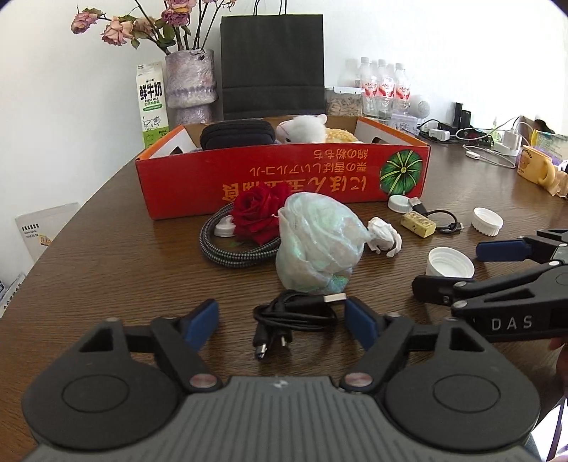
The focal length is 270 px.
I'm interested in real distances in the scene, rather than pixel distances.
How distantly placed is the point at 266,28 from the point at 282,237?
0.612m

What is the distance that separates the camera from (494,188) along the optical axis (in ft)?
1.186

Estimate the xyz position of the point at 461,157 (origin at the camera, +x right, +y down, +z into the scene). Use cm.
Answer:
(43.7, -19.5, 51.7)

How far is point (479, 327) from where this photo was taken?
9.5cm

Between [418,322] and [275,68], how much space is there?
622 millimetres

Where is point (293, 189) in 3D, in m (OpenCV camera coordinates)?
(0.012, -0.050, 0.271)

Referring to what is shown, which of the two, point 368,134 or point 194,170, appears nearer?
point 194,170

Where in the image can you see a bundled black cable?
(296, 315)

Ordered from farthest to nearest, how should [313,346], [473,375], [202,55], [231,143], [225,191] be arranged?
[202,55] → [225,191] → [231,143] → [313,346] → [473,375]

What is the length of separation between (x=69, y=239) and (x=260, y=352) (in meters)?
0.282

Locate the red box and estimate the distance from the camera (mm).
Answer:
[285, 176], 262 mm

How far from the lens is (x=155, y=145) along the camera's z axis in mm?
282

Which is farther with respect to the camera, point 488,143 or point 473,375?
point 488,143

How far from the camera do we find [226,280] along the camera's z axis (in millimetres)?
195

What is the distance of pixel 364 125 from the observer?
1.396 feet

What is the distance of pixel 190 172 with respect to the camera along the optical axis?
0.243 m

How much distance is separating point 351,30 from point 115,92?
2.381ft

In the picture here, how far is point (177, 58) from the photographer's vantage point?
1.595 feet

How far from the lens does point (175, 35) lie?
0.468 m
